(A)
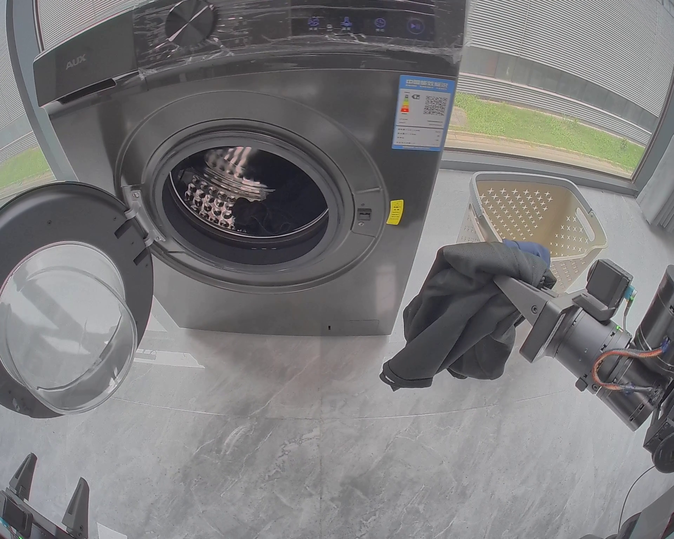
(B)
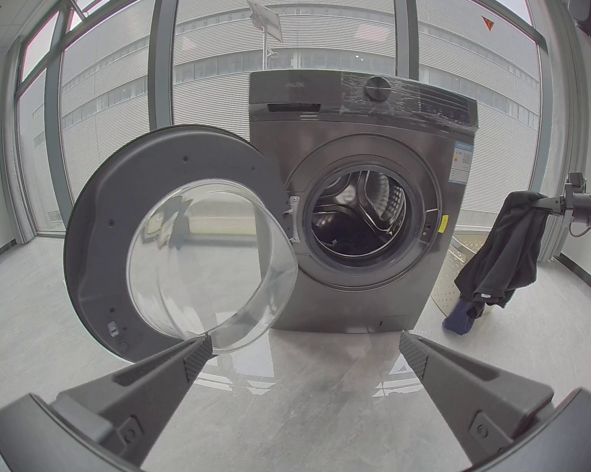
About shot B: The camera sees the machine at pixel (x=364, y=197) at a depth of 76 cm.
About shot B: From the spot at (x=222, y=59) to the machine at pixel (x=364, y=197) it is 112 cm.
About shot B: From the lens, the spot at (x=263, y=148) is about 45 cm away.
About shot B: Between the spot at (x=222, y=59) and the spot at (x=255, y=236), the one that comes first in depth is the spot at (x=255, y=236).
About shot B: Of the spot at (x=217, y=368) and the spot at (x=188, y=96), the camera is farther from the spot at (x=188, y=96).
